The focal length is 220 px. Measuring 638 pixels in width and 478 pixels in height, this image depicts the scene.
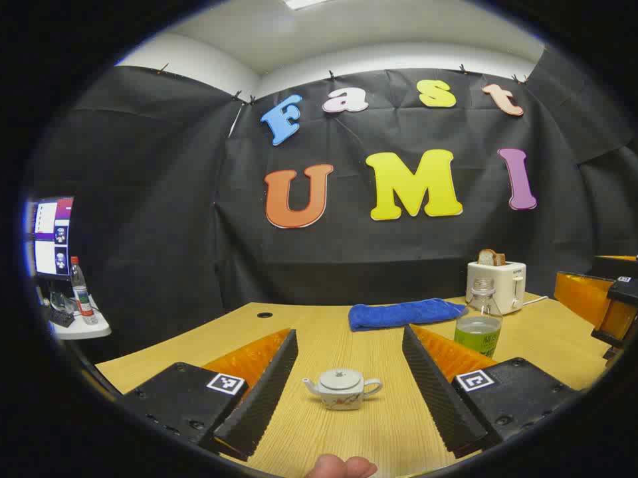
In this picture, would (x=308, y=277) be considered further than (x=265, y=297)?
No

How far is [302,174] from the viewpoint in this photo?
0.863m

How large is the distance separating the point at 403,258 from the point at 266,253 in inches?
21.05

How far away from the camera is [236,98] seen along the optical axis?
0.993 meters

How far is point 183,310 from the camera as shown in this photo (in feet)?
2.308

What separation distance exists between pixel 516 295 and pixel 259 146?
1.224 meters

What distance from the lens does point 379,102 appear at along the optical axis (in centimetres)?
76.4

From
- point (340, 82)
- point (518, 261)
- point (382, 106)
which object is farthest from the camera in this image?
point (340, 82)

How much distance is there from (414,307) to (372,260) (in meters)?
0.238

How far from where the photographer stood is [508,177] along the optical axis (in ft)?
1.717

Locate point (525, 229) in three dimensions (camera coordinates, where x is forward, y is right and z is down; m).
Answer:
(0.503, 0.751, -0.047)

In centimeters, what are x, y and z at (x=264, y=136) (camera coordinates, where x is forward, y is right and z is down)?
(94.3, -29.5, -58.8)

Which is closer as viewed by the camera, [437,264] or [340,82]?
[437,264]

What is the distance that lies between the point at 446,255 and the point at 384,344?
0.418m

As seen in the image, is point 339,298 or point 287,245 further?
point 287,245

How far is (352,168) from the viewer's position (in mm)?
781

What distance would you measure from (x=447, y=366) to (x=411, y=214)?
2.229 ft

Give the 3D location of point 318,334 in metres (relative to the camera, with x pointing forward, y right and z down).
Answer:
(0.486, -0.007, 0.274)

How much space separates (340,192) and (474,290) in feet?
2.174

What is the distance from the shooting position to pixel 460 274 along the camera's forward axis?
1.979ft

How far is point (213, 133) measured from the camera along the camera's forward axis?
35.70 inches

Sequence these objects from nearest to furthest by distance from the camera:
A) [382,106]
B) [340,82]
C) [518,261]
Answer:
[518,261]
[382,106]
[340,82]

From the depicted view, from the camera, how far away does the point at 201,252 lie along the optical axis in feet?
2.746
